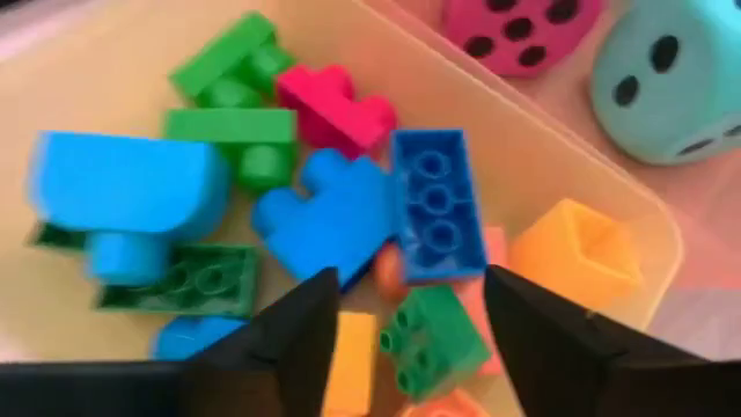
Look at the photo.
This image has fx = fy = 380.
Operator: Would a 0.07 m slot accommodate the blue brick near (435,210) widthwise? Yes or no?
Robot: yes
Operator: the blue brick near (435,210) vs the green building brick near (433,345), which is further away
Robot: blue brick
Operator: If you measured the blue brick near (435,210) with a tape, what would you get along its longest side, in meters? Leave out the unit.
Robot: 0.065
